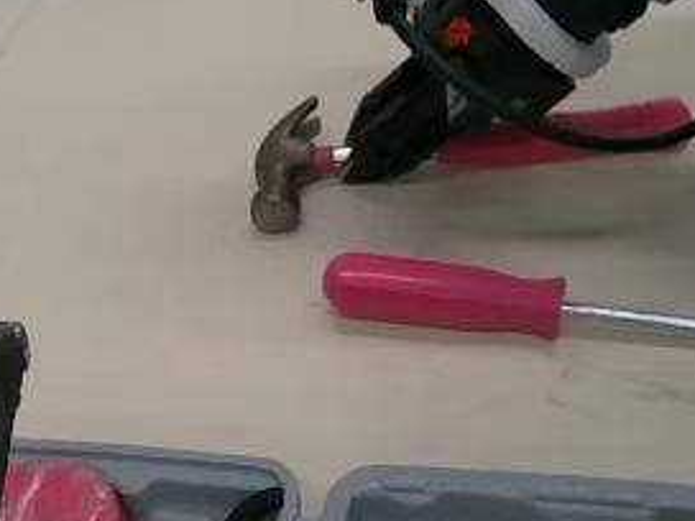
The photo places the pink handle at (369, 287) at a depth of thirty-six centimetres.
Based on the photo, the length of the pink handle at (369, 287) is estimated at eight centimetres.
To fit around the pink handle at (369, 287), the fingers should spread two centimetres.
